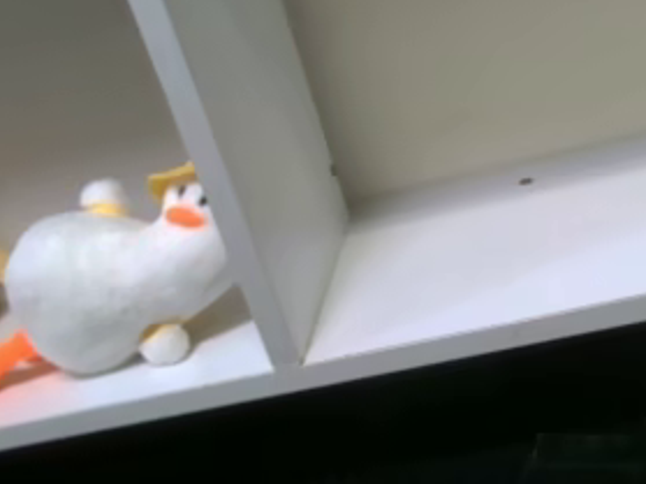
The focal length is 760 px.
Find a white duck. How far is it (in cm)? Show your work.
Location: (114, 276)
Edges: (57, 215), (89, 372)
Apparent size = √((89 - 57)² + (372 - 215)²) = 160 px
Actual size ≈ 7.4 cm
Depth = focal length × actual size / apparent size = 760 × 7.4 / 160 = 35.1 cm
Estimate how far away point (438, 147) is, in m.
0.468
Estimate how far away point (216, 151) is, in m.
0.284
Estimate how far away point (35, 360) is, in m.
0.375
